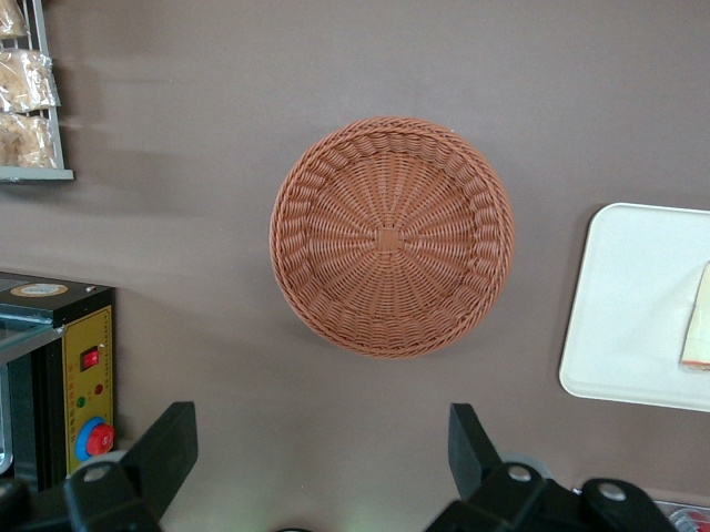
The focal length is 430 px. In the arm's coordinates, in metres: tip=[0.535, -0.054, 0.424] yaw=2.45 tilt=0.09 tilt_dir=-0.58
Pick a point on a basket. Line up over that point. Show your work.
Basket: pixel (393, 221)
Spot straight below the gripper: (374, 256)
Error right in the picture ≈ 0.025 m
Error up in the picture ≈ 0.047 m
Picture right, in the arm's axes = (cos(yaw), sin(yaw)) = (cos(2.45), sin(2.45)) = (-0.770, 0.638)
Picture up, in the arm's axes = (-sin(yaw), cos(yaw)) = (-0.638, -0.770)
Move = error right * picture right + error up * picture up = 0.025 * (-0.770, 0.638) + 0.047 * (-0.638, -0.770) = (-0.049, -0.020) m
Goal = tip + move = (0.535, -0.054) + (-0.049, -0.020) = (0.486, -0.074) m
Length of the move = sqrt((-0.049)^2 + (-0.020)^2) = 0.053 m
Lined up before moving (within 0.02 m)? 0.053 >= 0.02, so no
